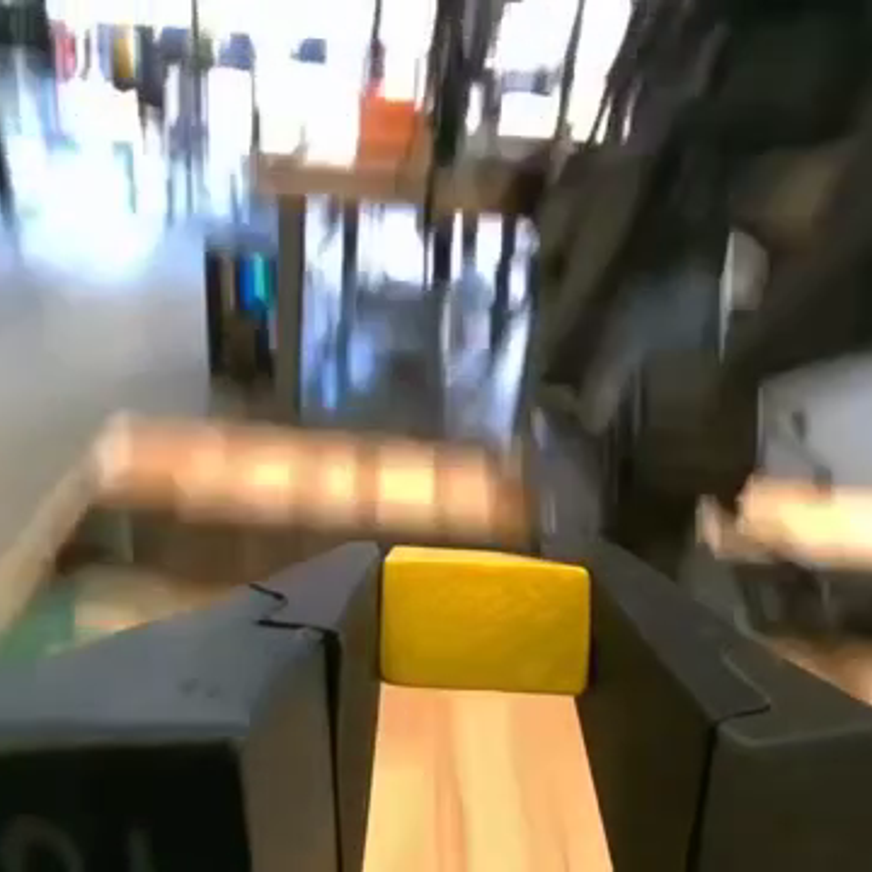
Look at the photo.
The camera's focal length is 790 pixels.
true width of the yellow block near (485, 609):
0.015 metres.
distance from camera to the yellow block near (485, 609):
0.088 metres.
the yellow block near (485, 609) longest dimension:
0.021 metres.
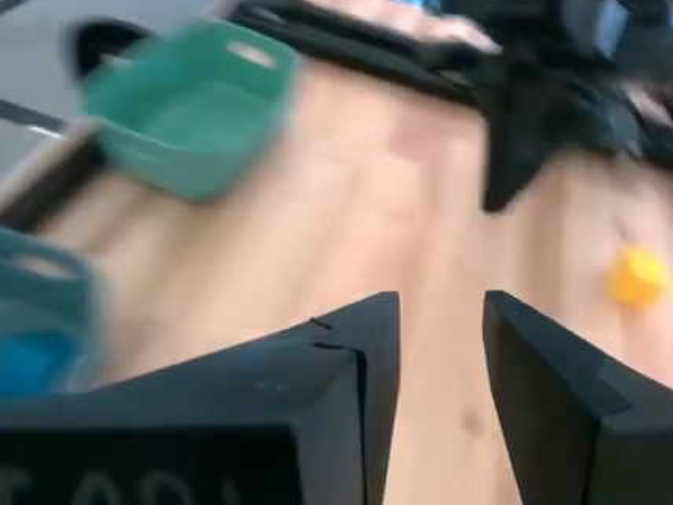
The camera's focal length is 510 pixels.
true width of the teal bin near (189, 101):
0.166 metres.
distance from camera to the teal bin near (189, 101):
0.432 metres.
